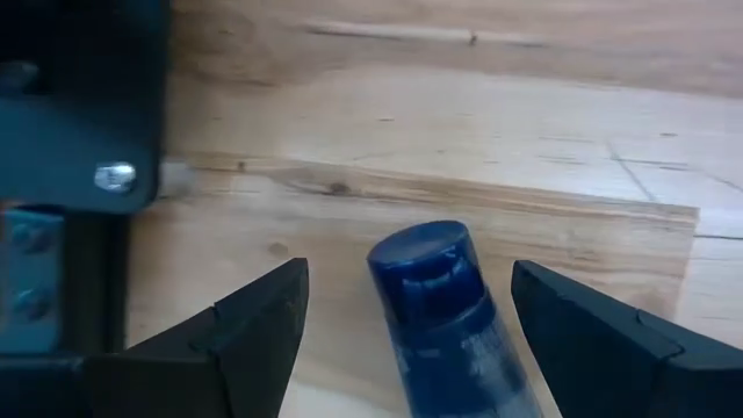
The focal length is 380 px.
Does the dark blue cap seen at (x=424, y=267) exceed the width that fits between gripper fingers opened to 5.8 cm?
nope
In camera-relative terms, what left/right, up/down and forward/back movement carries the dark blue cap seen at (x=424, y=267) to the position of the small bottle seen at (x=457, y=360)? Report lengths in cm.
0.9 cm right, then 2.5 cm down, then 0.2 cm forward
